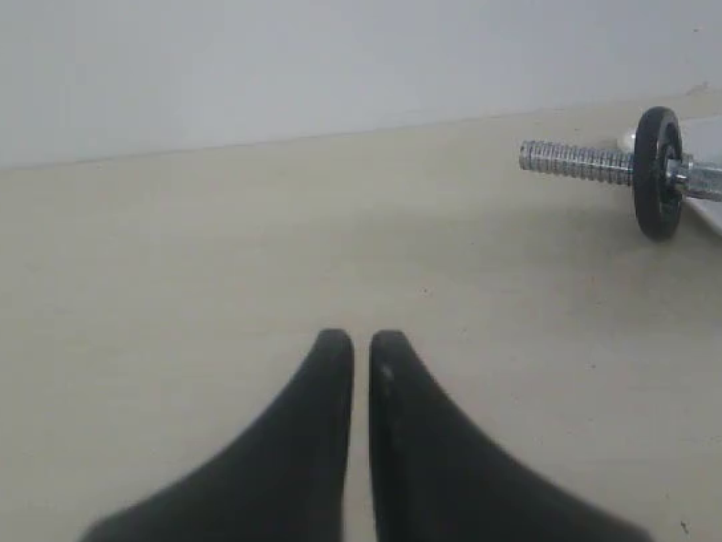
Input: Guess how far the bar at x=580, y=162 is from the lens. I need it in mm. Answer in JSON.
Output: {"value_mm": 474}
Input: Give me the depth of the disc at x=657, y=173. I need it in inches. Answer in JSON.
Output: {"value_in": 16.6}
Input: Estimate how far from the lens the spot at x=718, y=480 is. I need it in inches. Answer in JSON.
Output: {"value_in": 12.0}
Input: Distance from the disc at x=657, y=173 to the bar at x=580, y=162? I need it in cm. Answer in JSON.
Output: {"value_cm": 6.3}
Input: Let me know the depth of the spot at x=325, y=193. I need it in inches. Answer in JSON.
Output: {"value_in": 22.7}
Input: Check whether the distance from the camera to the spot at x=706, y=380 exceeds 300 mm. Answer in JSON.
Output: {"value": true}
